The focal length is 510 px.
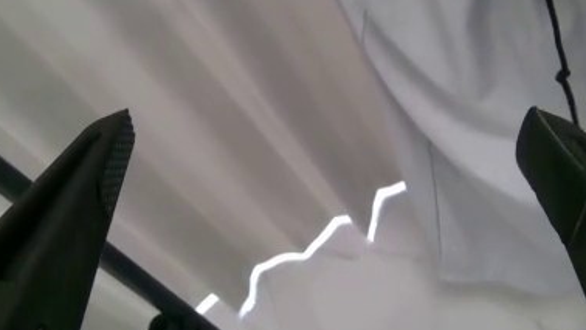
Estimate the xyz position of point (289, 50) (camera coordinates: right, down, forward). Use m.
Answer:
(-0.007, -0.241, 1.038)

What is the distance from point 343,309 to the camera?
1.250m

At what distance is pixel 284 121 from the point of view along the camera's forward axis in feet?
3.744

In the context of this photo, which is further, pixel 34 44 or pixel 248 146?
pixel 248 146

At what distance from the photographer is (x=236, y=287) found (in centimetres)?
136.7

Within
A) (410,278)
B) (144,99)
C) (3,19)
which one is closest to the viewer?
(3,19)

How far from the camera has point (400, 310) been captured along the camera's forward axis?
1.175m

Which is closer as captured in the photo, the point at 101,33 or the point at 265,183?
the point at 101,33

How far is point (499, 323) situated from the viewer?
1055 millimetres

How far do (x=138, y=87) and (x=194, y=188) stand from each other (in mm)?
300

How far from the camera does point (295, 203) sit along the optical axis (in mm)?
1307

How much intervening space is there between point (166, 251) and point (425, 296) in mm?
613

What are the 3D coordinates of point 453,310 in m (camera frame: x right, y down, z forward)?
(0.352, 0.318, 1.118)

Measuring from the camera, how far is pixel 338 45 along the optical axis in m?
1.057

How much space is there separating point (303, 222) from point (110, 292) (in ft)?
1.741

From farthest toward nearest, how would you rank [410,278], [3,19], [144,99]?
[410,278], [144,99], [3,19]

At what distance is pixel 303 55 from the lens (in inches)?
41.50

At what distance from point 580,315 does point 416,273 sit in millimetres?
350

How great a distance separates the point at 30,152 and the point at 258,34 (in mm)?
509

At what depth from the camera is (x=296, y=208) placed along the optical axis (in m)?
1.317

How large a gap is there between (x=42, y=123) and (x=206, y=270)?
55.2cm

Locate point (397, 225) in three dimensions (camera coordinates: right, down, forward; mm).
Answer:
(274, 156, 1320)

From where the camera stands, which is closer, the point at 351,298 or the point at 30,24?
the point at 30,24
